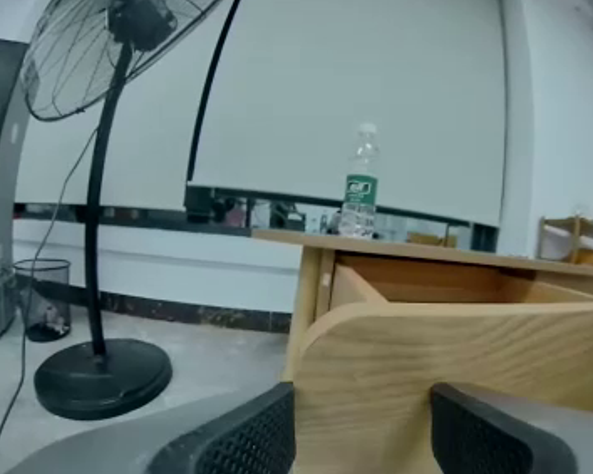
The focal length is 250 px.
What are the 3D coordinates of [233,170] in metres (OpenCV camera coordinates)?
(-0.318, -0.334, 1.284)

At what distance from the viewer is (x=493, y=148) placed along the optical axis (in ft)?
3.930

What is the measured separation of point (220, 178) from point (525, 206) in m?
1.639

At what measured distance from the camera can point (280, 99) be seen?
1.263 metres

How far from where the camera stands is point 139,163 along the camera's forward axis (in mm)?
1309

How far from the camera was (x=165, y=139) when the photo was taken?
1299 millimetres

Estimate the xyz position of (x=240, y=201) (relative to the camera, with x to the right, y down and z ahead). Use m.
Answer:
(-0.290, -0.181, 1.332)

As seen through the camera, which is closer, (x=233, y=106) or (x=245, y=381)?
(x=245, y=381)

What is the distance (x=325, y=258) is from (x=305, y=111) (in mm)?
1132

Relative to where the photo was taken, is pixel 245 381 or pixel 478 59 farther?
pixel 478 59

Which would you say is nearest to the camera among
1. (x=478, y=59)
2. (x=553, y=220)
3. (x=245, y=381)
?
(x=245, y=381)

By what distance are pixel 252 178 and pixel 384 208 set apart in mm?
687

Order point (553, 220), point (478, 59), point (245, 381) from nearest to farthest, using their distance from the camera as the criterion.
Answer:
point (245, 381), point (553, 220), point (478, 59)

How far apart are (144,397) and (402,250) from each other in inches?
28.16

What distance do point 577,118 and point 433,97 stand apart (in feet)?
3.439

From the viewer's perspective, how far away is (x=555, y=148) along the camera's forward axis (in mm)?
969

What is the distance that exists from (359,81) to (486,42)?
1.017 metres

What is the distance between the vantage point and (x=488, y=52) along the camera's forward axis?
1180 mm

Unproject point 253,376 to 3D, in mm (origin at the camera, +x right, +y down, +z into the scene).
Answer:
(-152, 438, 754)

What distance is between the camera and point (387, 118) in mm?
1233

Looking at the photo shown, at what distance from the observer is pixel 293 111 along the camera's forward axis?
1.260 m

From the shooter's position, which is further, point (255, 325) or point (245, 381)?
point (255, 325)

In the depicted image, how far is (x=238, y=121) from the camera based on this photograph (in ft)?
4.188
